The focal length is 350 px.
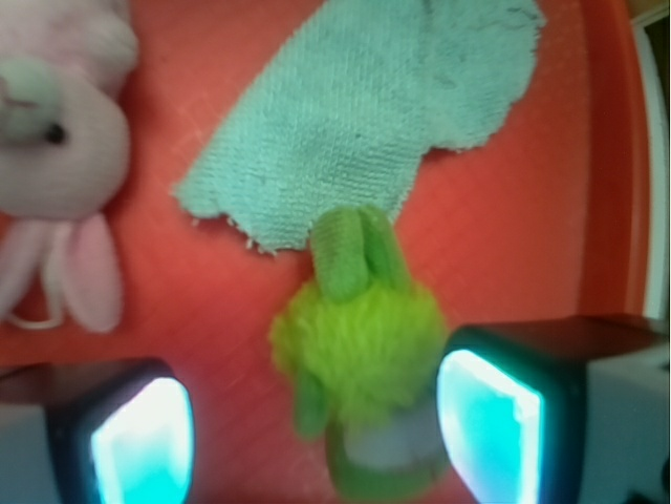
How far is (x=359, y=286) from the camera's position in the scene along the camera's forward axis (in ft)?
0.268

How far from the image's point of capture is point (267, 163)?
0.094 meters

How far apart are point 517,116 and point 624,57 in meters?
0.057

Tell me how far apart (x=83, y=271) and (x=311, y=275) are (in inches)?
2.40

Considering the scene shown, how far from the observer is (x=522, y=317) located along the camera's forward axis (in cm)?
11.9

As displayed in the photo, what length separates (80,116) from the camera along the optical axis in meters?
0.070

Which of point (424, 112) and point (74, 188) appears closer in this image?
point (74, 188)

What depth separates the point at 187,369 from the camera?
0.328ft

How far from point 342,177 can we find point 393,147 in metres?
0.017

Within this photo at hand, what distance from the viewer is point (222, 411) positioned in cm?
10.2

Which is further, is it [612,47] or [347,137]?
[612,47]

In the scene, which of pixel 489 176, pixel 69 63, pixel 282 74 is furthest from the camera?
pixel 489 176

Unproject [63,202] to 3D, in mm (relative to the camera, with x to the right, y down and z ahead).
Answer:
(-59, -13, 77)

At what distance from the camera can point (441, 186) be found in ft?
0.371

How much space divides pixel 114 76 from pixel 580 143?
0.154 m

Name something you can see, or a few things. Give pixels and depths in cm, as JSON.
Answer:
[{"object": "green animal", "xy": [361, 361], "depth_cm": 7.6}, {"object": "teal cloth", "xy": [368, 105], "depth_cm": 9.8}]

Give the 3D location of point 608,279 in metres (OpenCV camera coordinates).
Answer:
(0.104, 0.008, 0.116)

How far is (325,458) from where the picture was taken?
10.7 centimetres
